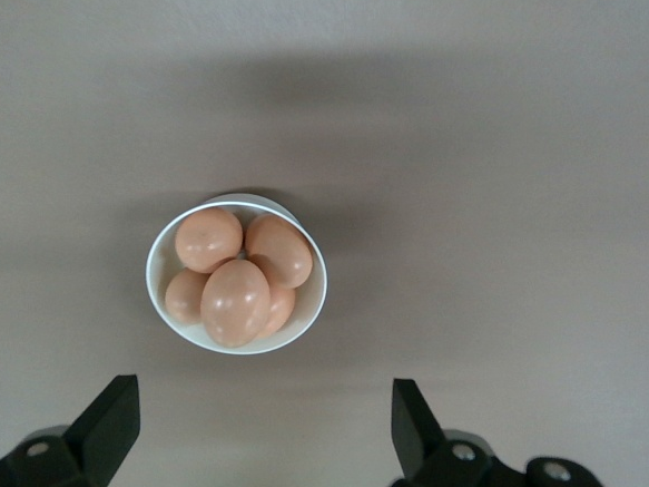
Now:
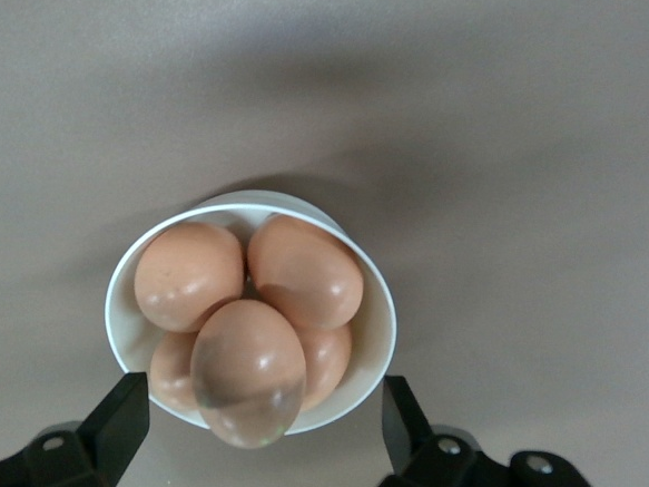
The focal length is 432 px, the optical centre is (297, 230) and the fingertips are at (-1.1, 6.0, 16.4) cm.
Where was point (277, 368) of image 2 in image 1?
[255, 304]
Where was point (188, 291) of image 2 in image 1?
[210, 248]
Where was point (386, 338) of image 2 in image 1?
[317, 302]
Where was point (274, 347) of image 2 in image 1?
[256, 290]
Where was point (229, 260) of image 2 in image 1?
[236, 234]
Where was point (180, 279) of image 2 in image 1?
[208, 239]
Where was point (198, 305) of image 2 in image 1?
[213, 258]
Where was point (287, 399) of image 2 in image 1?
[253, 326]
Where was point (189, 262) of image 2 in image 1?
[214, 231]
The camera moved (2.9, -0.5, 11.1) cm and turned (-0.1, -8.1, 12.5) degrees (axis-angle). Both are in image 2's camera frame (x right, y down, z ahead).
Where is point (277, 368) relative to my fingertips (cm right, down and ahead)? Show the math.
In image 1: (255, 304)
Lens distortion: small
Corrected for the turn = (255, 304) rotated by (0.1, 8.1, -12.5) degrees = (333, 304)
Shift in y = 304 - 368 = -64 px
Pixels from centre = 304 - 230 = 74 px
Depth = (focal length * move down - pixels from centre * move ahead) / shift = (432 * (-0.5) - 74 * 11.1) / (-64) = (-216 - 821.4) / (-64) = -1037.4 / (-64) = 16.2 cm
Right of the camera = (x - centre x) * depth / focal length = (277 - 297) * 16.2 / 432 = -0.8 cm
Down from the camera = (y - centre y) * depth / focal length = (368 - 230) * 16.2 / 432 = 5.2 cm
From the fingertips = (right, down, depth) - fingertips = (-0.8, 5.2, 16.2) - (-1.1, 6.0, 16.4) = (0.3, -0.8, -0.2) cm
Would closing now pinch that exact spot? yes
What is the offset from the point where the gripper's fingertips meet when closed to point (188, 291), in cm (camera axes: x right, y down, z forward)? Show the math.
In image 1: (210, 248)
Lens distortion: small
Corrected for the turn = (210, 248) rotated by (0.1, 8.1, -12.5) degrees = (277, 258)
Shift in x = 277 - 188 = 89 px
Pixels from centre = 277 - 297 = -20 px
Depth = (focal length * move right - pixels from centre * move ahead) / shift = (432 * 2.9 - (-20) * 11.1) / 89 = (1252.8 - (-222)) / 89 = 1474.8 / 89 = 16.6 cm
Right of the camera = (x - centre x) * depth / focal length = (188 - 297) * 16.6 / 432 = -4.2 cm
Down from the camera = (y - centre y) * depth / focal length = (291 - 230) * 16.6 / 432 = 2.3 cm
From the fingertips = (right, down, depth) - fingertips = (-4.2, 2.3, 16.6) - (-1.1, 6.0, 16.4) = (-3.1, -3.7, 0.2) cm
Would closing now pinch that exact spot? no
